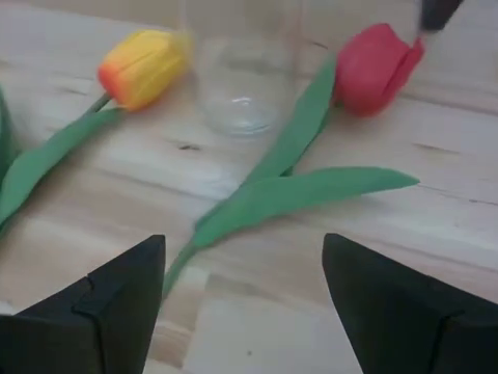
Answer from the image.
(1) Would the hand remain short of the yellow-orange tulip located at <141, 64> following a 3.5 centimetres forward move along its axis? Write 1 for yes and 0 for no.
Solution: 1
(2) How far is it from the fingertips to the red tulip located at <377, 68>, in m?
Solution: 0.098
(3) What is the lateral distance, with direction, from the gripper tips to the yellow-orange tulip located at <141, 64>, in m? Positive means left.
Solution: +0.045
